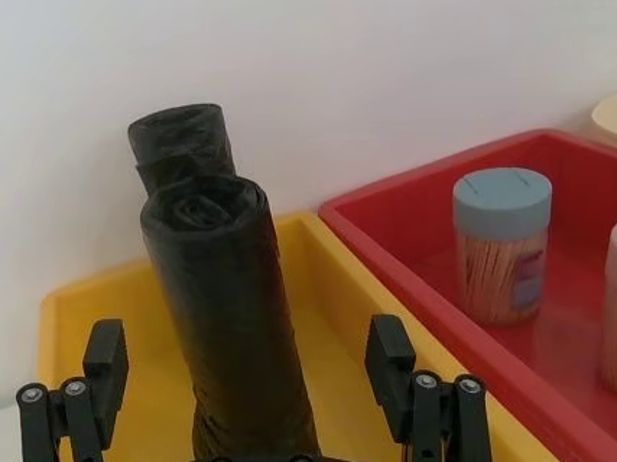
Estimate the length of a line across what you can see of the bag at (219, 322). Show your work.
True size ≈ 3.9 cm
Edges: (178, 331), (288, 308)
Apparent size = √((288 − 178)² + (331 − 308)²) = 112 px
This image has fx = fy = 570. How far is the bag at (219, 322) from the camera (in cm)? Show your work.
Distance = focal length × true size ÷ apparent size = 570 × 3.9 ÷ 112 = 19.8 cm
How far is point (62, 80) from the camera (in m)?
0.298
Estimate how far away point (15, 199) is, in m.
0.320
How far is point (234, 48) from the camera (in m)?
0.322
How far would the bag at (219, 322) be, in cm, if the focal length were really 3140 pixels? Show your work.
Distance = focal length × true size ÷ apparent size = 3140 × 3.9 ÷ 112 = 109.3 cm
